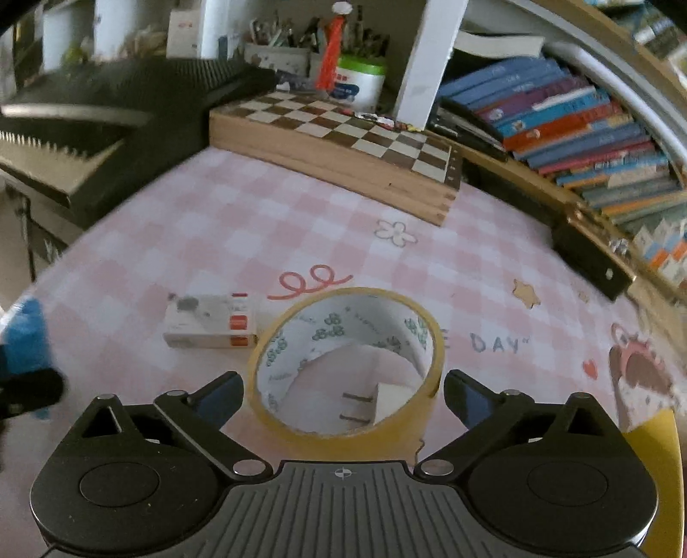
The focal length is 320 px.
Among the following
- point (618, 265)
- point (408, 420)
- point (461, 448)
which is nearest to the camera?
point (461, 448)

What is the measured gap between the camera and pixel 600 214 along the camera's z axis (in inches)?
16.31

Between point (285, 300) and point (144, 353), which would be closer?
point (144, 353)

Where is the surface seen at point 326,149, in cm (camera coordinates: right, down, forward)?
(-1.9, -14.5, 29.1)

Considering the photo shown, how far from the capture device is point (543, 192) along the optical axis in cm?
38.2

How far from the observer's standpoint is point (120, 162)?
9.86 inches

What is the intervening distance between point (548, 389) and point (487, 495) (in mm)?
215

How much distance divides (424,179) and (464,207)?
9.7 cm

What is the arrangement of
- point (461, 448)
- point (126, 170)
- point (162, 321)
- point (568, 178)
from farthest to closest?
1. point (568, 178)
2. point (126, 170)
3. point (162, 321)
4. point (461, 448)

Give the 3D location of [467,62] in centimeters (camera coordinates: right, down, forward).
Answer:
(18.2, -35.0, 35.7)

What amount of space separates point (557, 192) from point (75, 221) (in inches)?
24.59

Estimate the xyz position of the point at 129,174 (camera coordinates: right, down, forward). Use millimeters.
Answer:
(-213, -122, 249)

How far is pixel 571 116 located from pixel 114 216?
23.48 inches

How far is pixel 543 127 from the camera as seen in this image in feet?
1.211

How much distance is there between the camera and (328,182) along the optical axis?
1.037 feet

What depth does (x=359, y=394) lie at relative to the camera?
18.0 cm

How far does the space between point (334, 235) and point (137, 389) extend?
19.0cm

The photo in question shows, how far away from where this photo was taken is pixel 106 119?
0.304 metres

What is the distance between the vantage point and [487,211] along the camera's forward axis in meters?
0.363

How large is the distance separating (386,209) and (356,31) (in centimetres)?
44.1

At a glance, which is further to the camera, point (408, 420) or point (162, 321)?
point (162, 321)

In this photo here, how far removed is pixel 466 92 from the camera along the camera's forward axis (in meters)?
0.384

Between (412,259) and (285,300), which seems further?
(412,259)
